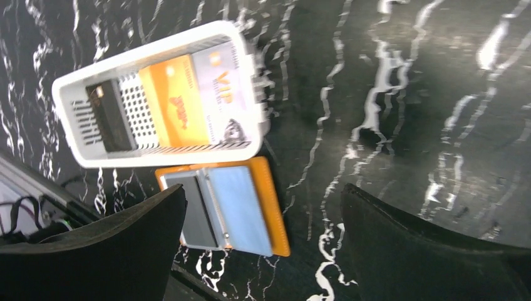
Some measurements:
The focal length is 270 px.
the credit cards seen at <188, 94> offset from the fingertips along pointing direction: 13.0 cm.
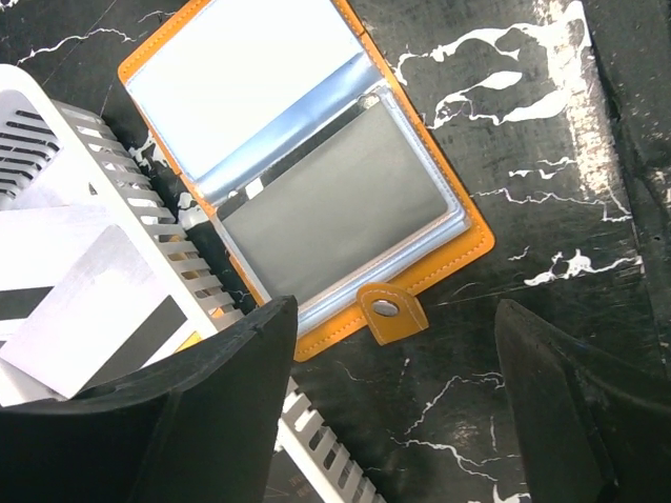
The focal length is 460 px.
the basket seen at <5, 99> offset from the fingertips along pointing direction: 8.5 cm.
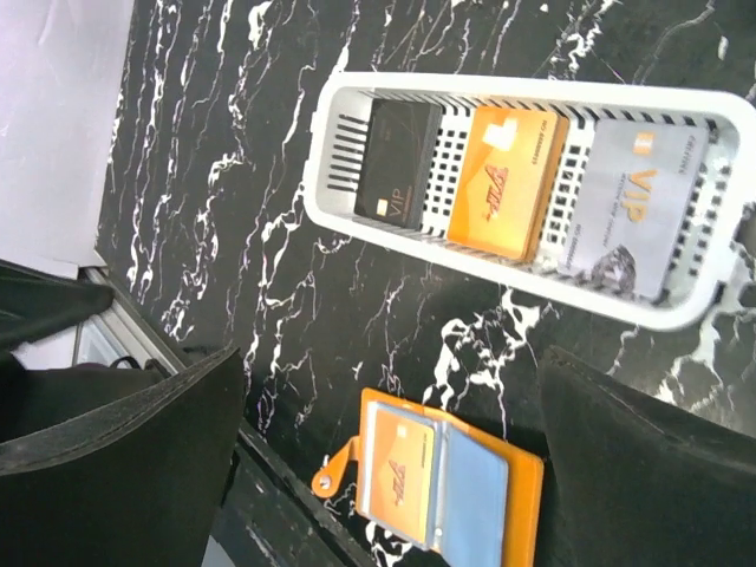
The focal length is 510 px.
the pale blue card seen at <474, 502> offset from the fingertips along pointing direction: 2.2 cm.
